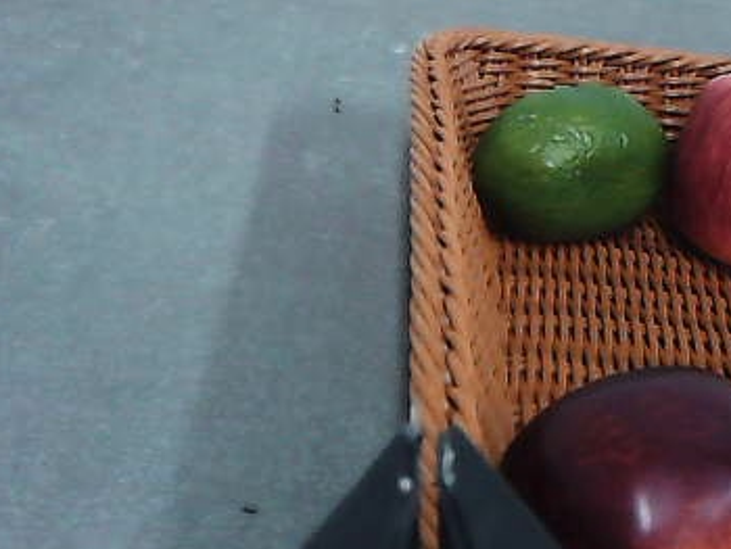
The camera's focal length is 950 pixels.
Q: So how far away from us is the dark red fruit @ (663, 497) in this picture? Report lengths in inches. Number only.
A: 7.5
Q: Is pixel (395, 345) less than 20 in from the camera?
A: yes
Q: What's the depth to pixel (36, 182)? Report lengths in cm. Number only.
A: 38.9
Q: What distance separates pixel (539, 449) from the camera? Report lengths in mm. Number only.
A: 212
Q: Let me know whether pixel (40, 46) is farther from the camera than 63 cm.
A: no
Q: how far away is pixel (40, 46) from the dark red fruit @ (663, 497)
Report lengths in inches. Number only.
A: 16.1
